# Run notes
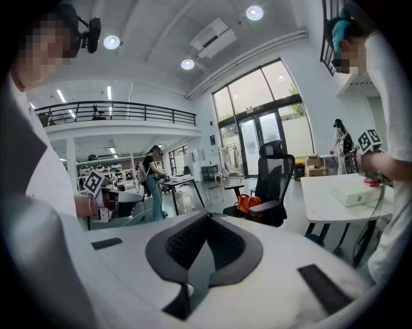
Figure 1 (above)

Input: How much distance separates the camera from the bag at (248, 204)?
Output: 79 cm
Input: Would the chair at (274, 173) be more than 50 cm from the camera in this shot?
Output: yep
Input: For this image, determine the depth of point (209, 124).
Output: 457 cm
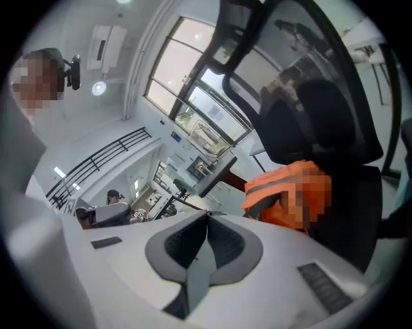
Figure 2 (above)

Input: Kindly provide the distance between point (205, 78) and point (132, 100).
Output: 338 cm
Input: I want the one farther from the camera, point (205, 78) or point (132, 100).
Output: point (132, 100)
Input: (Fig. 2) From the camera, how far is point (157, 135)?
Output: 404 cm
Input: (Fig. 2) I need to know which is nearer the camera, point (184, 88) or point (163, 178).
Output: point (184, 88)
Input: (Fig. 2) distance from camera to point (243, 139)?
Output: 309 cm
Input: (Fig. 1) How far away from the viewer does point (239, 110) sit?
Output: 374 cm
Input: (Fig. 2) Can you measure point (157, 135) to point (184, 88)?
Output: 234 cm
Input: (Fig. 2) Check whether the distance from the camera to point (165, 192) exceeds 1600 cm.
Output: nope
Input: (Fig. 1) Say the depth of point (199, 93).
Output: 470 cm
